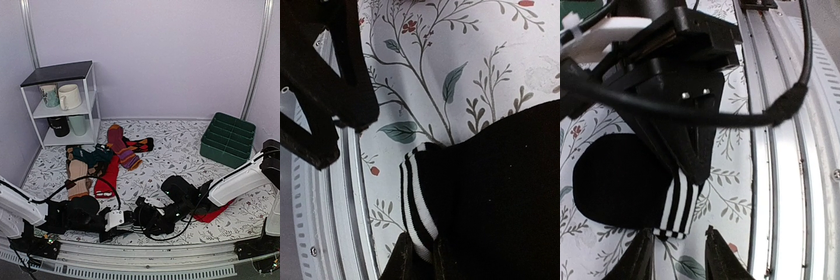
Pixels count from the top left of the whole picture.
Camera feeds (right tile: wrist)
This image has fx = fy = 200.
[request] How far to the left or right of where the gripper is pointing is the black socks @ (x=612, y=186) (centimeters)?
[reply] 5.6 centimeters left
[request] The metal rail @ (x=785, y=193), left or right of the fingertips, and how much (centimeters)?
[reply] 8.4 centimeters right
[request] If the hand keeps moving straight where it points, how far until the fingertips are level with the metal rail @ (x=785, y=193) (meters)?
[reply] 0.043 meters
